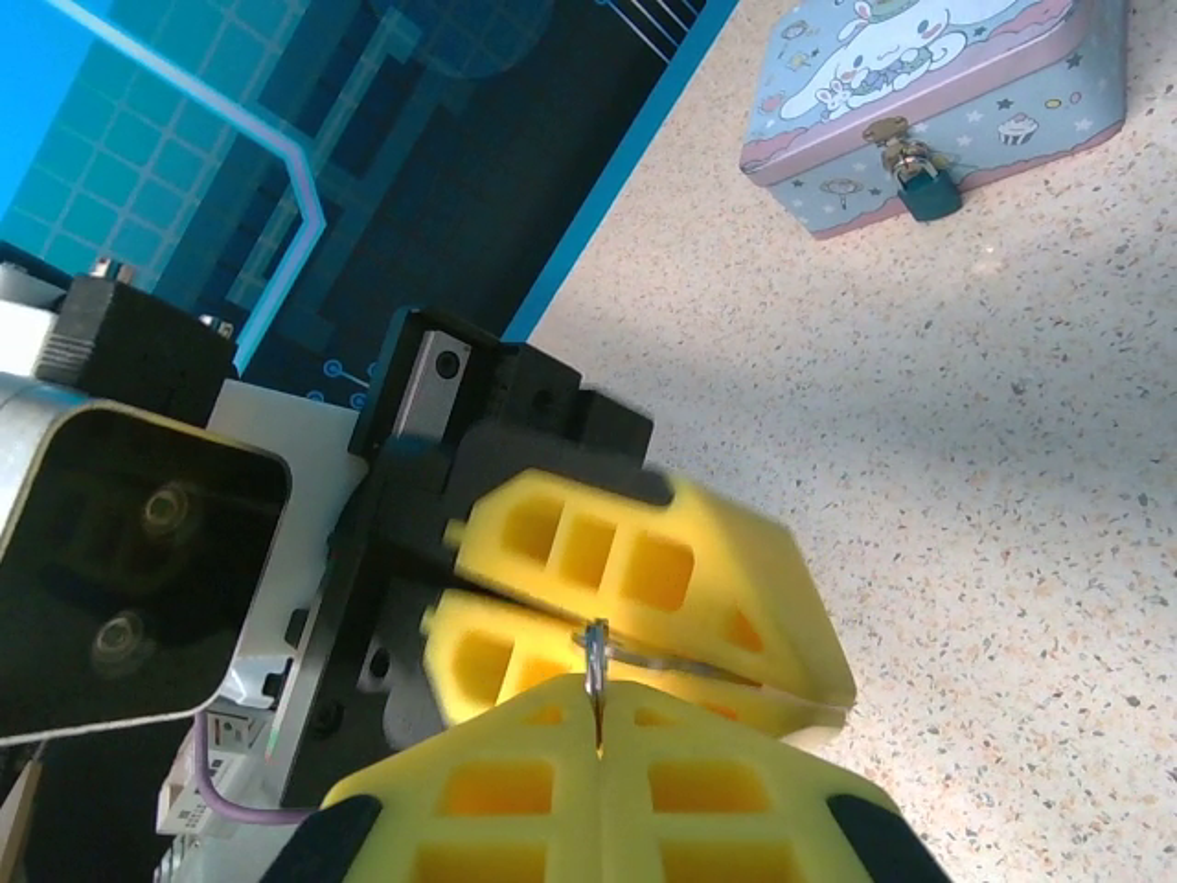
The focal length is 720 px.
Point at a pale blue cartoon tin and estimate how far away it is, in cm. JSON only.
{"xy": [1012, 87], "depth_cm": 32.2}
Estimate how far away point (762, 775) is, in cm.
6.7
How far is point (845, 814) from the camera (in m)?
0.060
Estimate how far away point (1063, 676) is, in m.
0.264
